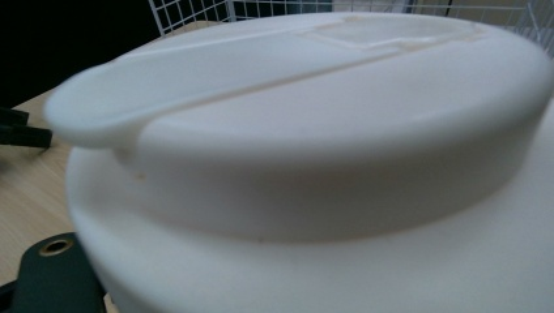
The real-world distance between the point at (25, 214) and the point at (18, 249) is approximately 4.4 centimeters.
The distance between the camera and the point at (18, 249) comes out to 24.6 centimeters.
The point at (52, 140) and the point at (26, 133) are 4.5 centimeters apart.
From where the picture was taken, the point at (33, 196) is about 29.5 centimeters away.
